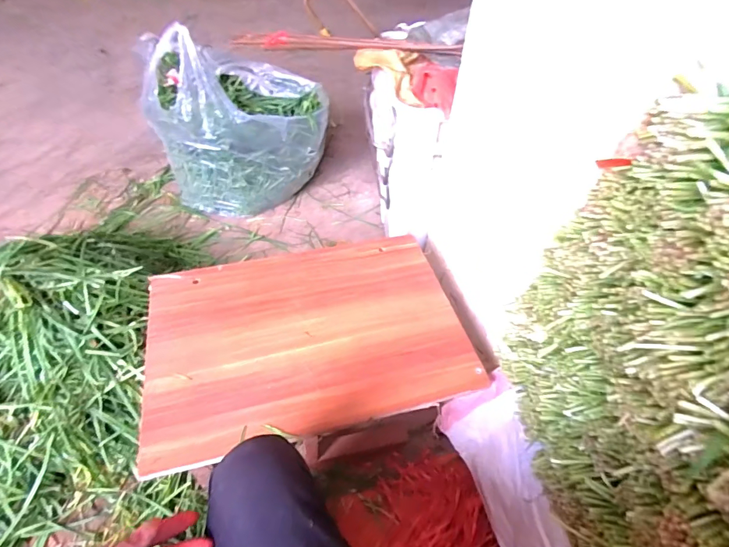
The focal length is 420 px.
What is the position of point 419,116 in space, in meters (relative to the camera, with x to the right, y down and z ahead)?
(0.119, -0.341, 0.905)

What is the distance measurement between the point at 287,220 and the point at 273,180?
0.495 ft

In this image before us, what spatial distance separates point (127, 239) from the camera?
116.6 cm

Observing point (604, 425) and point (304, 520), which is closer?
point (304, 520)

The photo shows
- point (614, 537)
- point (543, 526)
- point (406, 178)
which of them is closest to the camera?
point (614, 537)

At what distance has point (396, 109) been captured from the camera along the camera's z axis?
907 mm

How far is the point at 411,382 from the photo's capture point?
692 mm

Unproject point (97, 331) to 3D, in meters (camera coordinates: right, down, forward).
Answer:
(-0.522, 0.114, 0.815)

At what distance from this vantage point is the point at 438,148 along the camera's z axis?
935 millimetres

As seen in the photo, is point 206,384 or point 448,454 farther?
point 448,454

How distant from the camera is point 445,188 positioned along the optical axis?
98.9 cm

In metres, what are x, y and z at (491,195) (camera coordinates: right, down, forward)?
(0.290, -0.178, 0.949)

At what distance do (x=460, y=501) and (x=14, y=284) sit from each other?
959 millimetres

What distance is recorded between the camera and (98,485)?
0.807 m

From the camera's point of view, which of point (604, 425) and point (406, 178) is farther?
point (406, 178)

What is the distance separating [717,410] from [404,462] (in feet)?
2.045

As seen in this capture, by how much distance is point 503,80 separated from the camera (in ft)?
2.502

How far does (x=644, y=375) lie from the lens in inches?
16.22

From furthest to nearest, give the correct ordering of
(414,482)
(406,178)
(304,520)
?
(406,178) → (414,482) → (304,520)

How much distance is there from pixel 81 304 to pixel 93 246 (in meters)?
0.198

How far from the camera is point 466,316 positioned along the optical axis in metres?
0.915

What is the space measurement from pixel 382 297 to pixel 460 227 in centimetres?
34.8

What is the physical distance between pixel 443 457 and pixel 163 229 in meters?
1.075
